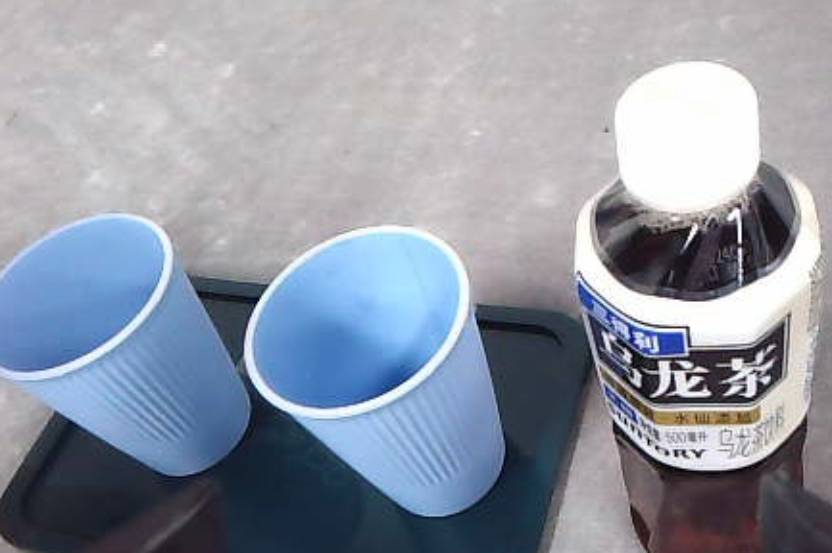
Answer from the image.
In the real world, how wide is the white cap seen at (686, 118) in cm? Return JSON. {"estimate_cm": 2.9}
